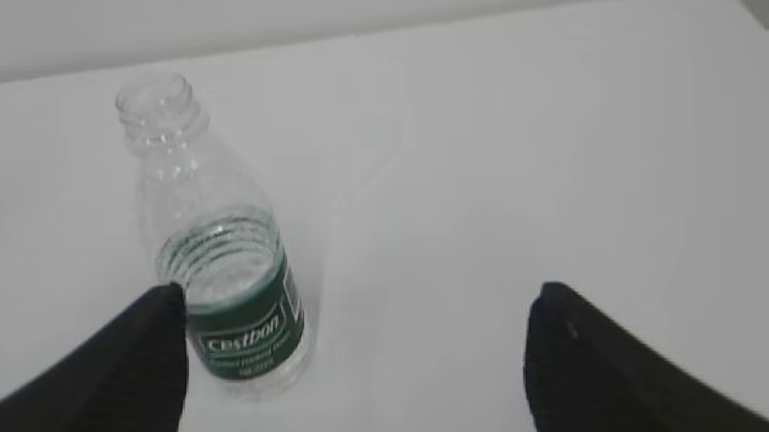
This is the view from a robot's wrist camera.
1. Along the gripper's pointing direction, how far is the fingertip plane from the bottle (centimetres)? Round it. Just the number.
12
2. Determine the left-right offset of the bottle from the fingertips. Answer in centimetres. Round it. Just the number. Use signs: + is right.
-5
